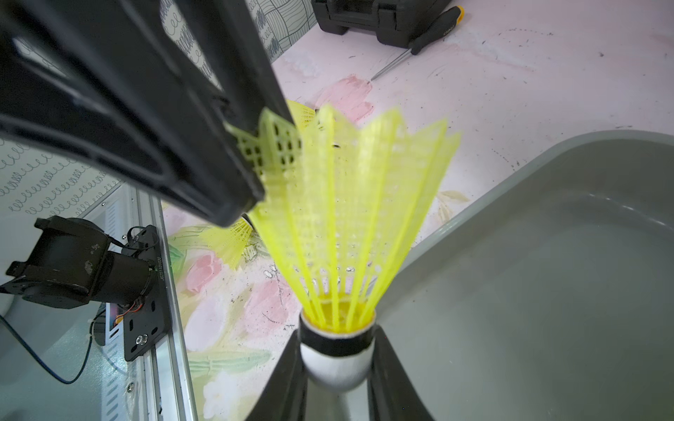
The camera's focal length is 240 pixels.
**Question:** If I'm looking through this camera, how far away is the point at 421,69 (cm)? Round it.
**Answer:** 36 centimetres.

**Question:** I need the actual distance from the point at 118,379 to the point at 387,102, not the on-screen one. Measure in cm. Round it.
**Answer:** 53 centimetres.

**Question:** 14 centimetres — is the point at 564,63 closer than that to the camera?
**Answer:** No.

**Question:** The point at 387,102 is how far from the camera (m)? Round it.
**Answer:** 0.36 metres.

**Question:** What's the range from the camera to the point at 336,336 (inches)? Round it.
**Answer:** 3 inches.

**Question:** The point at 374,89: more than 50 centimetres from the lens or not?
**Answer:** No.

